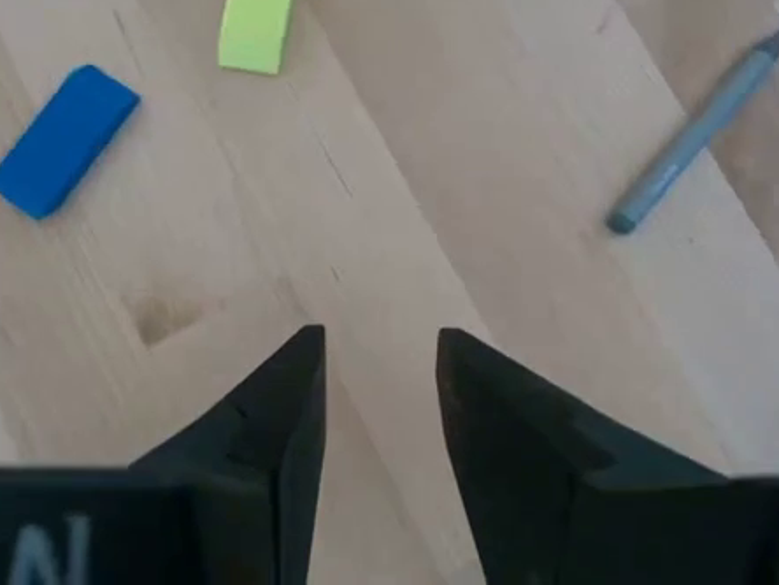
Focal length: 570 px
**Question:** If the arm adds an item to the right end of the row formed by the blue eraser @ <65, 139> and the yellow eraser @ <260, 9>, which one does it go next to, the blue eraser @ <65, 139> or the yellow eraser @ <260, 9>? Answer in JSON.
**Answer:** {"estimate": "the yellow eraser"}

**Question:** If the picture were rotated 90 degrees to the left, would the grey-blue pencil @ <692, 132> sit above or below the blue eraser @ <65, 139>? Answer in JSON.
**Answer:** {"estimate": "above"}

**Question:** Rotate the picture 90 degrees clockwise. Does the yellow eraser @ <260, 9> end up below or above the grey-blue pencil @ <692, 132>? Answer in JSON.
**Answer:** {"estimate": "above"}

